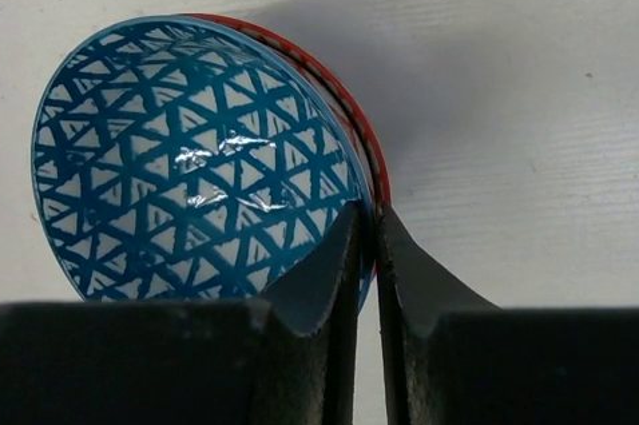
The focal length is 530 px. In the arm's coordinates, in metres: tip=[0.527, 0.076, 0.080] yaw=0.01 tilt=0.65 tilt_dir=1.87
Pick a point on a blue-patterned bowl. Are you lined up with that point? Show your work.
Blue-patterned bowl: pixel (193, 170)
Going straight down, the gripper lands at: (369, 202)
Gap right in the image ≈ -0.075 m
Gap up in the image ≈ -0.006 m (measured parallel to the ground, though from here the point appears above the landing spot)
Image right, in the arm's axes = (cos(yaw), sin(yaw)) = (cos(0.01), sin(0.01)) = (1.000, 0.010)
Image up, in the arm's axes = (-sin(yaw), cos(yaw)) = (-0.010, 1.000)
Move = gap right * image right + gap up * image up = -0.075 * (1.000, 0.010) + (-0.006) * (-0.010, 1.000) = (-0.075, -0.007) m
Target = tip + move = (0.527, 0.076) + (-0.075, -0.007) = (0.452, 0.069) m
Distance to move = sqrt((-0.075)^2 + (-0.007)^2) = 0.075 m
Lined up (within 0.02 m)? 0.075 >= 0.02, so no
